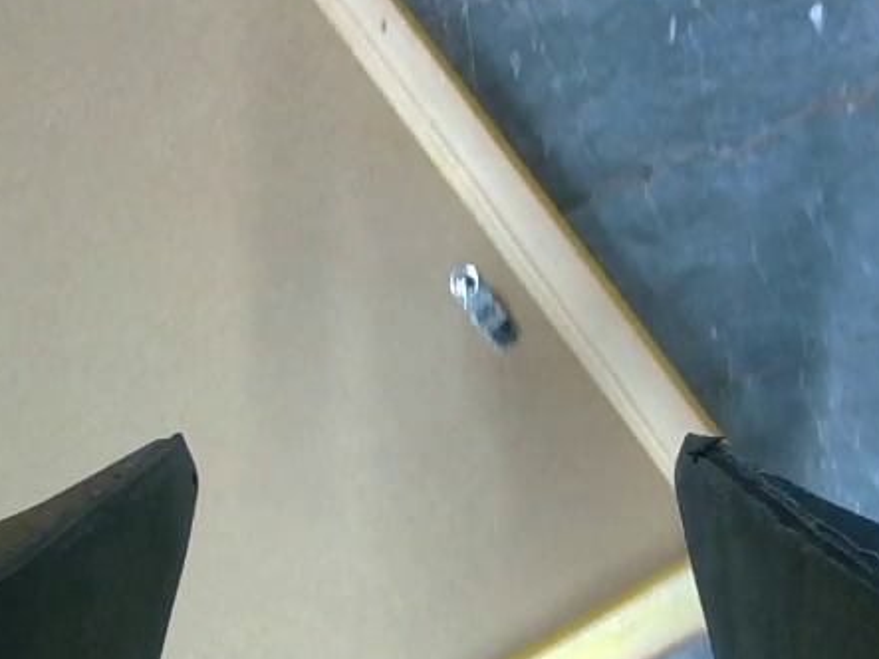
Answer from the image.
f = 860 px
For the fingertips to be even with the small metal clip at [473, 292], the arm must advance 7.9 centimeters.
